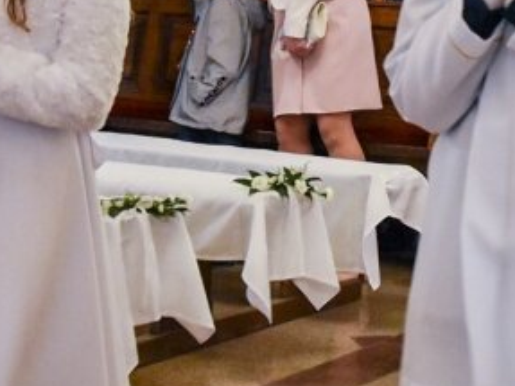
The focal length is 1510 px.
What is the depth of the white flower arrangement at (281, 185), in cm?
518.8
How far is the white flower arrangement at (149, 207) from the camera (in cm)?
448.4
